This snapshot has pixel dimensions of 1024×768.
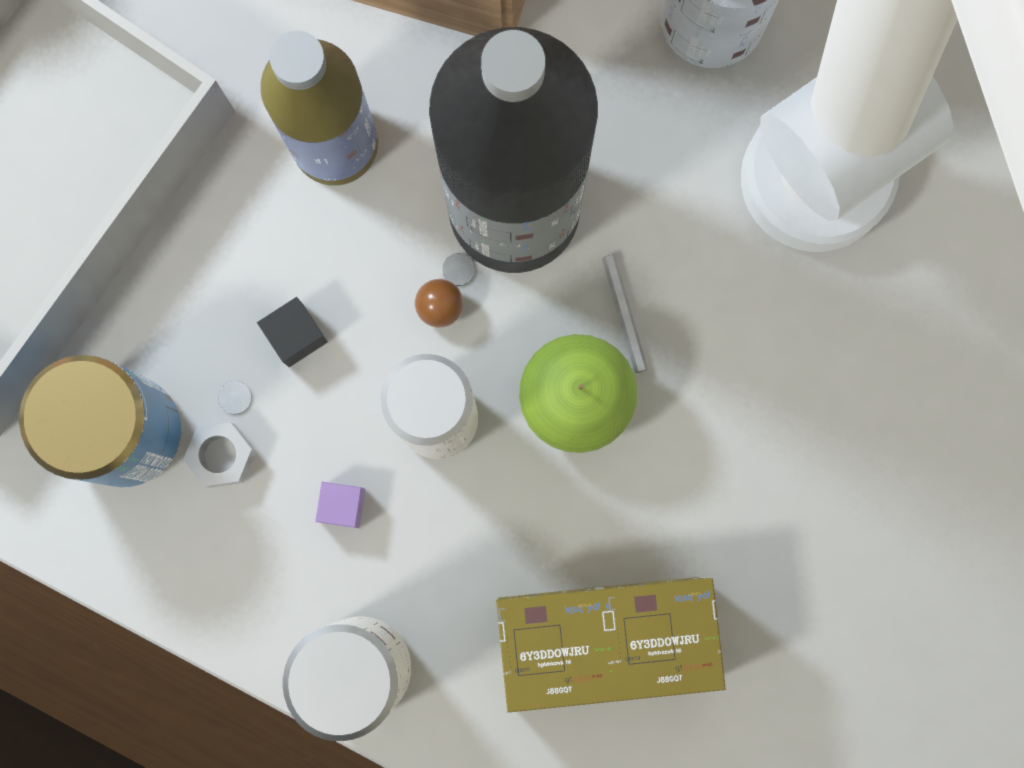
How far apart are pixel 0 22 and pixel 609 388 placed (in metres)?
0.48

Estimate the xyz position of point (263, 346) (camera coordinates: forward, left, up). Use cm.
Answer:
(102.6, 16.5, 2.5)

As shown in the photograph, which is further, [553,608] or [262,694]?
[262,694]

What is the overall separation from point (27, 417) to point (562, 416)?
0.32 metres

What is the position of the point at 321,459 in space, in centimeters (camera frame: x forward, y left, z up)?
(101.8, 12.5, -5.0)

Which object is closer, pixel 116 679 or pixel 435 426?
pixel 435 426

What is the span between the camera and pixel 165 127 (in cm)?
103.9

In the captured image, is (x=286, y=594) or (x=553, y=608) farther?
(x=286, y=594)

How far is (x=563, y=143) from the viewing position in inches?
30.87

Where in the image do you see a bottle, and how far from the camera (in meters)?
(513,145), 0.771 meters

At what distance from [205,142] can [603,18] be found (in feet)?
0.92

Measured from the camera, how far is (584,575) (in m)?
1.01

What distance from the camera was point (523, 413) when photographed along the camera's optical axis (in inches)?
38.57

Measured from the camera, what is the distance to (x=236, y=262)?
3.386ft

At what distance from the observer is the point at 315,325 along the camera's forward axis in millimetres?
996

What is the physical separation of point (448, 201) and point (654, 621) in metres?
0.28

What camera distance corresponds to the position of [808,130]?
0.87 m

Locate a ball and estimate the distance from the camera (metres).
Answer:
[439, 303], 0.996 metres

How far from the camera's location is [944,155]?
3.407 ft
